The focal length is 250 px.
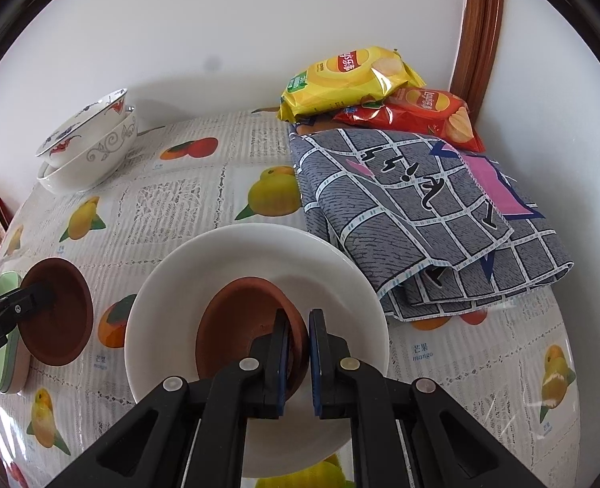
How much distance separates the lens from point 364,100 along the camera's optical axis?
258 millimetres

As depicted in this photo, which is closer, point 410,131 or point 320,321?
point 320,321

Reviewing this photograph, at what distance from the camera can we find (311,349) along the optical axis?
8.9cm

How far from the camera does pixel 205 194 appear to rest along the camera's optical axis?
23.4 centimetres

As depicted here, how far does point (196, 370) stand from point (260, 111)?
1.265 ft

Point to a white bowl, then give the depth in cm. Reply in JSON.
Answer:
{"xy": [215, 269], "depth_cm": 13.2}

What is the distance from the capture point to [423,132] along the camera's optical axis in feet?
0.86

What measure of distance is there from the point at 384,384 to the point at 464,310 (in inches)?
5.23

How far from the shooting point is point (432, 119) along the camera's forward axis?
0.25 meters

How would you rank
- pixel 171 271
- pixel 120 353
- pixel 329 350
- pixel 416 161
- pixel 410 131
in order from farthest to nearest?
pixel 410 131 > pixel 416 161 > pixel 120 353 > pixel 171 271 > pixel 329 350

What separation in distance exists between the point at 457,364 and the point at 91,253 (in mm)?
350

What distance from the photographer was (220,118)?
1.166 ft

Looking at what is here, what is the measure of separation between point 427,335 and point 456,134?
0.789 ft

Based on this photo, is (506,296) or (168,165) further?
(168,165)

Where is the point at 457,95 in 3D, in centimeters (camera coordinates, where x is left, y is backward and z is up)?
(-32.3, -36.1, 31.1)

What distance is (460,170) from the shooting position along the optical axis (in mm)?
199

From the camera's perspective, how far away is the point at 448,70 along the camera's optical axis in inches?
13.48

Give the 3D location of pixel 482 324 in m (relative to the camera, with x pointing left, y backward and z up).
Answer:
(-0.150, -0.153, -0.064)

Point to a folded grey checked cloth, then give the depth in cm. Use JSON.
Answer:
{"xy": [422, 221], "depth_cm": 17.2}
